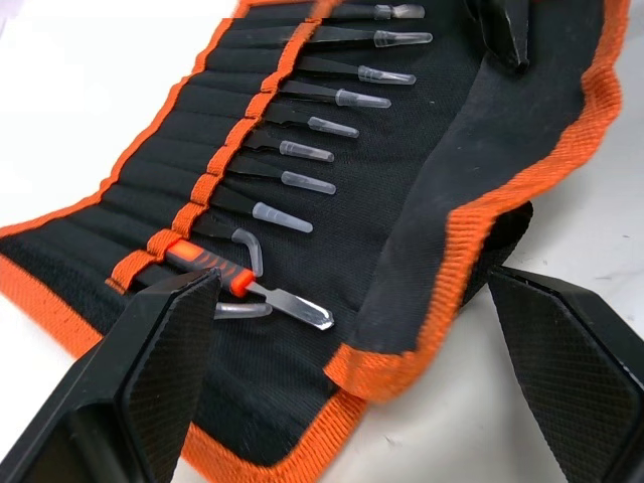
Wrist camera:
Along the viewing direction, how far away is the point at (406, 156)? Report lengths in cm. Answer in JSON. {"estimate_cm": 14.3}
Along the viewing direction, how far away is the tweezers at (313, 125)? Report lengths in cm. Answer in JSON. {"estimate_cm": 16.5}
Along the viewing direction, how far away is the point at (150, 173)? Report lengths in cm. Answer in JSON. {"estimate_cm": 18.2}
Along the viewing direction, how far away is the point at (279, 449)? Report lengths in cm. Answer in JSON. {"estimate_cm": 10.2}
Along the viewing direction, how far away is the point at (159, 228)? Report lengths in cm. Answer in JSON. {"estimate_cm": 15.9}
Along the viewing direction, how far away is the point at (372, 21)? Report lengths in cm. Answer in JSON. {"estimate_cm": 18.7}
